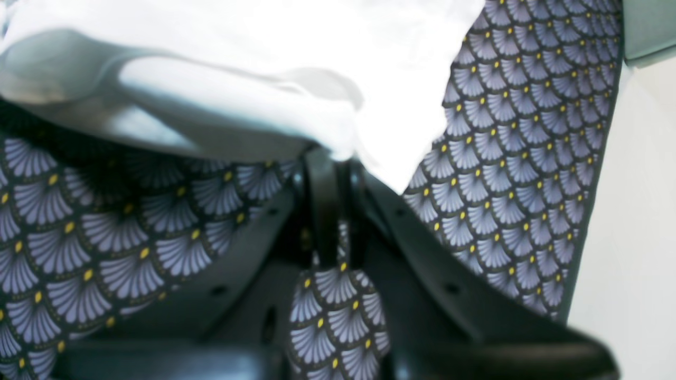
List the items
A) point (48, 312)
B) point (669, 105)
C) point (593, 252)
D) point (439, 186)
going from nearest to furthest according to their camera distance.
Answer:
point (48, 312) → point (439, 186) → point (593, 252) → point (669, 105)

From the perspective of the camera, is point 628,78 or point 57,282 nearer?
point 57,282

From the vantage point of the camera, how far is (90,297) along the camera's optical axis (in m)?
0.16

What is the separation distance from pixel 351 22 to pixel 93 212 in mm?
198

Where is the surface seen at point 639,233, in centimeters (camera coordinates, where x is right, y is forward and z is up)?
(32.1, 30.5, -4.6)

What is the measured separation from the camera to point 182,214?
17.4cm

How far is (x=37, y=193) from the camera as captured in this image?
0.15 metres

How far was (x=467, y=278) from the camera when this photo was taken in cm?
6.2

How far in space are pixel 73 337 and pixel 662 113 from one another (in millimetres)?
585

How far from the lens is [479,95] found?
0.820 ft

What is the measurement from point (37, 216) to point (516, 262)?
1.087ft

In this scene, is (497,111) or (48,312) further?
(497,111)

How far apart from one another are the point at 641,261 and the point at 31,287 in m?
0.51

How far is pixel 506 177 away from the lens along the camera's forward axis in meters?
0.25

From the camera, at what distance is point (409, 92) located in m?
0.21

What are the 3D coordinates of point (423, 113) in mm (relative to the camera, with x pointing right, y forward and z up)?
(61, 208, 56)

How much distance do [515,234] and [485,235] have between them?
0.100 ft

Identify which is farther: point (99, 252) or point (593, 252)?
point (593, 252)

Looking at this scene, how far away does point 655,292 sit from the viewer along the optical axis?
0.31 meters

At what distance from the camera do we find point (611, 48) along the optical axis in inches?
12.18

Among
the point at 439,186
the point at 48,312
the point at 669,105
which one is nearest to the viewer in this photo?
the point at 48,312

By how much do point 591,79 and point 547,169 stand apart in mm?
120

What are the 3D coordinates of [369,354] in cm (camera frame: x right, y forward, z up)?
(2.1, 20.4, -11.6)
